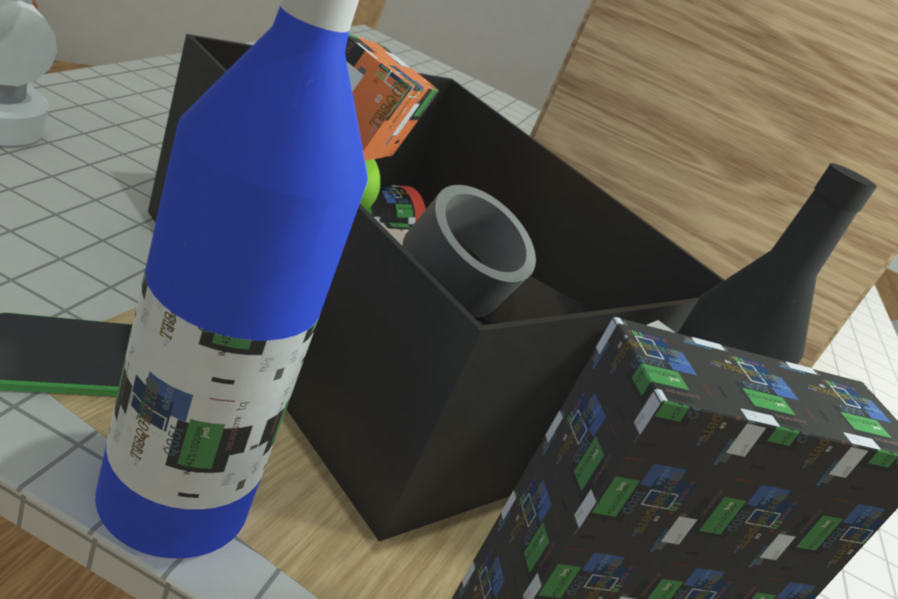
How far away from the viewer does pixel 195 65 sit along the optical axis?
645 mm

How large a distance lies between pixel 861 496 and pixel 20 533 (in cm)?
122.9

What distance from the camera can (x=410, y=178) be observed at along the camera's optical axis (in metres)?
0.91

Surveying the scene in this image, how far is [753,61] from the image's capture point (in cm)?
84.8

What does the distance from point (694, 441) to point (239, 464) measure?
231 mm

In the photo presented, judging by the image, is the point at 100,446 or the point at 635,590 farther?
the point at 100,446

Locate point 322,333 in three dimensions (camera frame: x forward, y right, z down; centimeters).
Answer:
(53.7, -8.5, 2.3)

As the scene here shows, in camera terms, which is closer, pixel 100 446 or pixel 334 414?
pixel 100 446

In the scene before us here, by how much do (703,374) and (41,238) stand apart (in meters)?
0.53

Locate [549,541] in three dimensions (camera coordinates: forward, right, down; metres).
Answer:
(0.387, 0.049, 0.118)

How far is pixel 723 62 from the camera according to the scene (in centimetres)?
85.6

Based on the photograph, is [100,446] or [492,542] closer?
[492,542]

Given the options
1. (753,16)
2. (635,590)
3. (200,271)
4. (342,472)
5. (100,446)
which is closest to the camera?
(200,271)

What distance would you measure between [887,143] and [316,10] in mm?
738

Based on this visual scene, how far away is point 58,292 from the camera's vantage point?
1.940 ft

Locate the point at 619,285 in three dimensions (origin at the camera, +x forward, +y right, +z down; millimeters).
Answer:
(713, 153, -13)

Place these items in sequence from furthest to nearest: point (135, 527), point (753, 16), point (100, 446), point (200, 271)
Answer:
1. point (753, 16)
2. point (100, 446)
3. point (135, 527)
4. point (200, 271)

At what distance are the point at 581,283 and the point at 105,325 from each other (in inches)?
16.14

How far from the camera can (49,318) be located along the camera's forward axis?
0.55 m

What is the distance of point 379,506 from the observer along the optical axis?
50.3cm

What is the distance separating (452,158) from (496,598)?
0.54 meters

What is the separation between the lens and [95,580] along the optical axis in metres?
1.21

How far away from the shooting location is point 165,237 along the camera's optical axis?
14.07 inches
